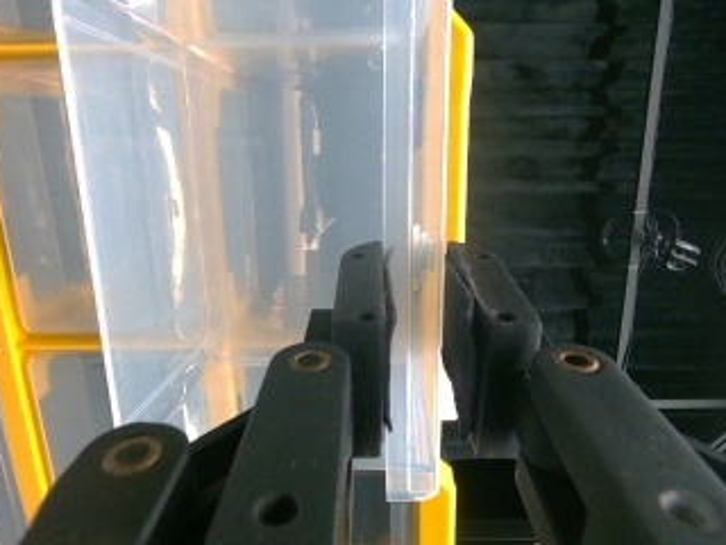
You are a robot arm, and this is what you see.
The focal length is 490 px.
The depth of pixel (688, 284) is 2.13 m.
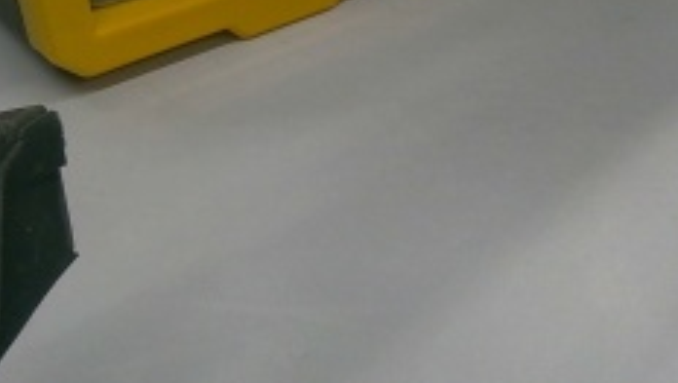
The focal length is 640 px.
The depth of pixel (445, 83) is 0.25 m.
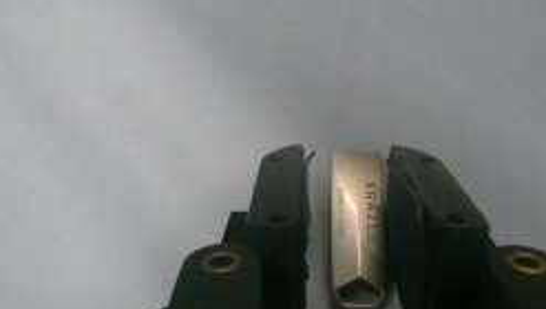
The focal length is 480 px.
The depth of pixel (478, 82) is 0.13 m.
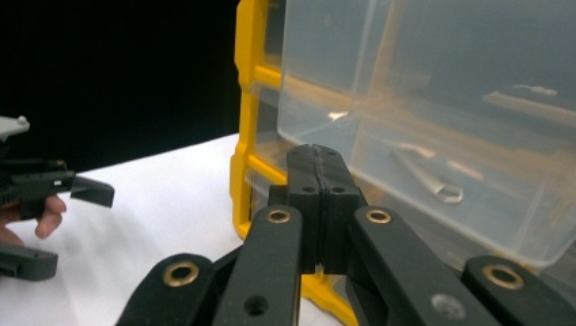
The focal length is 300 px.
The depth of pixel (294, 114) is 0.26 m.
